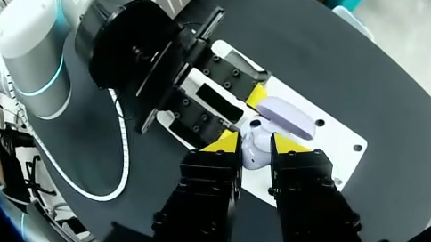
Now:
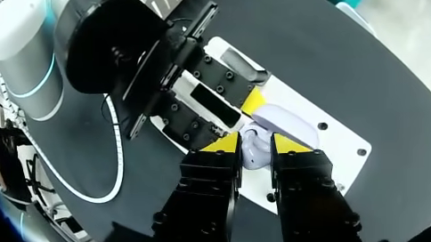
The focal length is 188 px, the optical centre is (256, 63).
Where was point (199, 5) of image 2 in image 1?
[203, 10]
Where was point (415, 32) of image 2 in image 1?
[412, 34]
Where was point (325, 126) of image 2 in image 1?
[322, 123]
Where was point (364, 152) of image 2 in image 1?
[360, 148]
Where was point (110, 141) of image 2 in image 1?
[116, 139]
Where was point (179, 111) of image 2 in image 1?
[190, 105]
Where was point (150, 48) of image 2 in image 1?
[163, 49]
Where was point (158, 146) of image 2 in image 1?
[164, 142]
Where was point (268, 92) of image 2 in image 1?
[269, 90]
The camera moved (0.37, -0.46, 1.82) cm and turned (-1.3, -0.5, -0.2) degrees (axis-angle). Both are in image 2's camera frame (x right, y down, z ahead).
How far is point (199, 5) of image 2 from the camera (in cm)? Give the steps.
Same point in image 1: (203, 10)
Lens distortion: too large to triangulate
Depth by eye ≈ 30.0 cm
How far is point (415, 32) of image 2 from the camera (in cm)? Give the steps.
Same point in image 1: (412, 34)
Lens distortion: too large to triangulate
Depth by eye ≈ 127.0 cm
